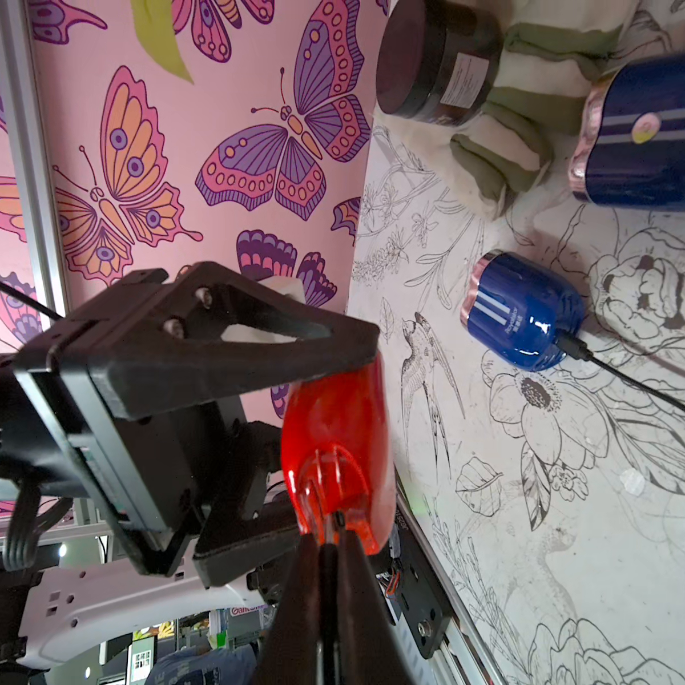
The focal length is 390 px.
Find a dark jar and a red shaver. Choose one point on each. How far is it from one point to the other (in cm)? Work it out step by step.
Dark jar: at (438, 59), depth ≈ 24.6 cm
Red shaver: at (338, 439), depth ≈ 10.5 cm
Gap across the image ≈ 20.2 cm
Depth gap = 24.6 - 10.5 = 14.1 cm
Total distance = √(gap across the image² + depth gap²) = √(20.2² + 14.1²) = 24.6 cm
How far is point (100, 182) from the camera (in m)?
0.49
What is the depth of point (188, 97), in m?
0.48
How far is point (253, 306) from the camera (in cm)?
14.4
